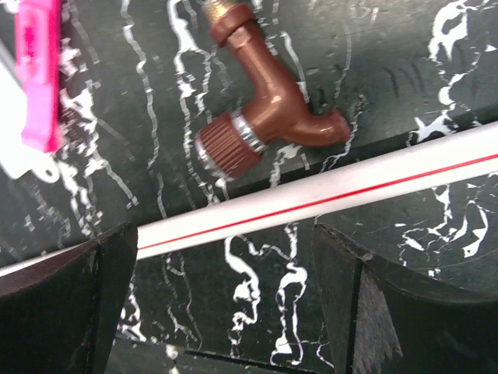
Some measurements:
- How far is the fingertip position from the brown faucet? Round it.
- around 8 cm
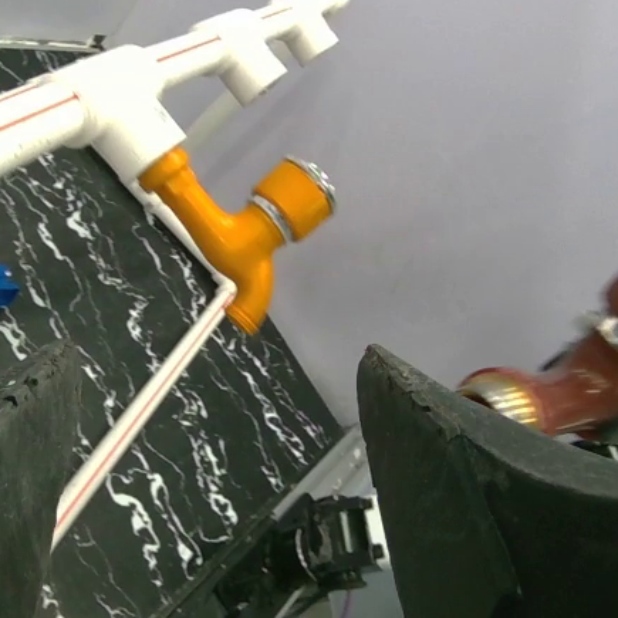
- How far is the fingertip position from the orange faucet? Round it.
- around 15 cm
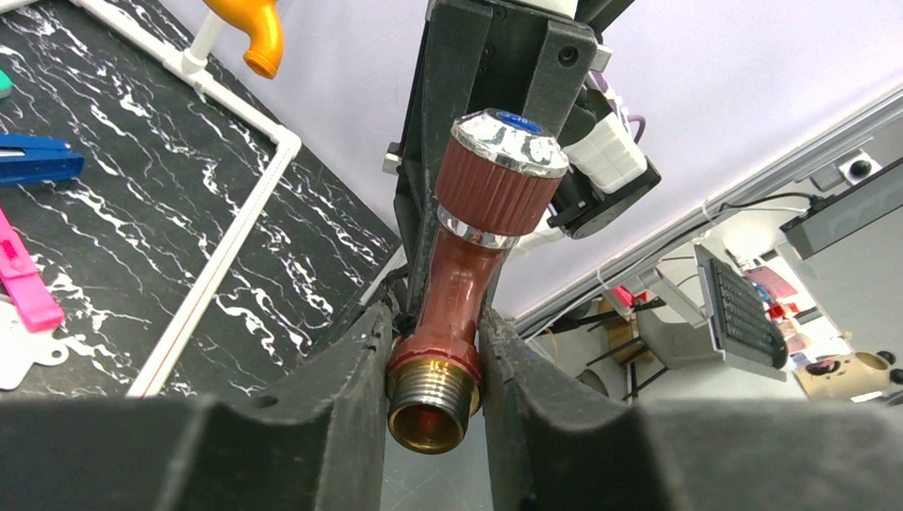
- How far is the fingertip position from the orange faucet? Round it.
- around 22 cm
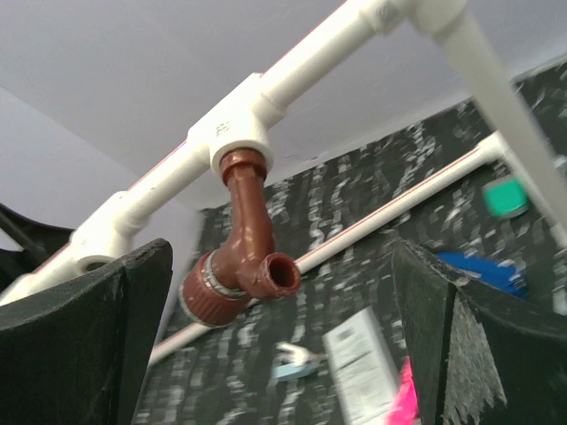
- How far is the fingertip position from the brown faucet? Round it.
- around 6 cm
